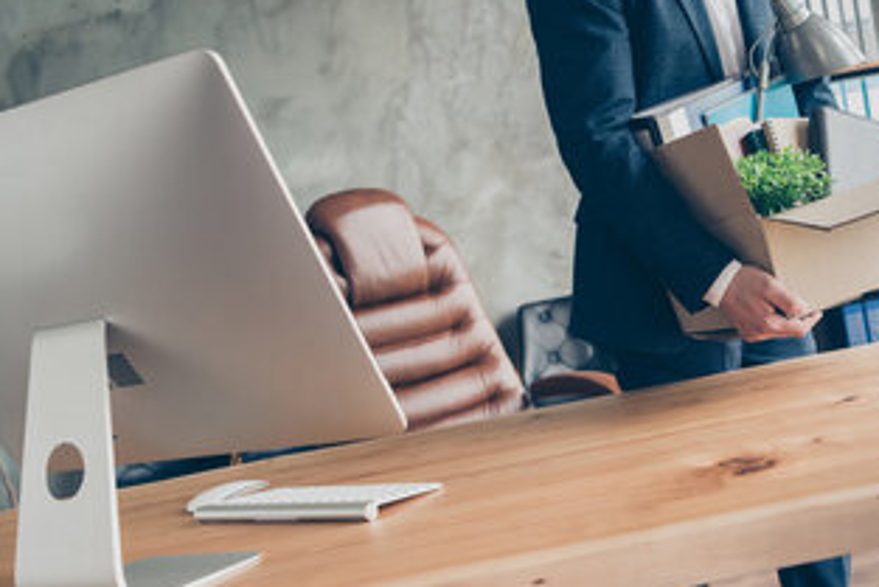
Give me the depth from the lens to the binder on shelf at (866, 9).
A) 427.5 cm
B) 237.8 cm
A) 427.5 cm
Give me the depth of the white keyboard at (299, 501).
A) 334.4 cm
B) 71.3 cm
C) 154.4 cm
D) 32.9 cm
C) 154.4 cm
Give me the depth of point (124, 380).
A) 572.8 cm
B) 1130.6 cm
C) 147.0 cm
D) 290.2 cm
C) 147.0 cm
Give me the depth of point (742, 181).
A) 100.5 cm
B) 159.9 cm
B) 159.9 cm
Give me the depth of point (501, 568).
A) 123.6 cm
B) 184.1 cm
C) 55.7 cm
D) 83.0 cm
A) 123.6 cm
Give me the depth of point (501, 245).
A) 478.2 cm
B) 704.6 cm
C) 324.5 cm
A) 478.2 cm
